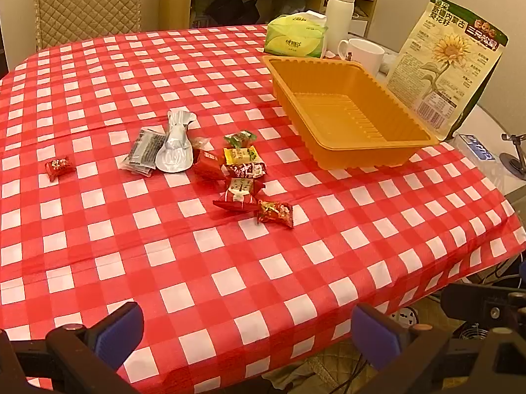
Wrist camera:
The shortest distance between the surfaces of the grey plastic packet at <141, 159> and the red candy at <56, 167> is 6 cm.
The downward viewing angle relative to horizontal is 43 degrees.
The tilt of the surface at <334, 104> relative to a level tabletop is 2 degrees.
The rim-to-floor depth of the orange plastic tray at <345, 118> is 6 cm.
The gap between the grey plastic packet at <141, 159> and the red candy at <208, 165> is 5 cm.
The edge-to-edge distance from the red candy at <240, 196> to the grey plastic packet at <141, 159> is 10 cm.
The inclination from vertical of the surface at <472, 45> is 19 degrees.
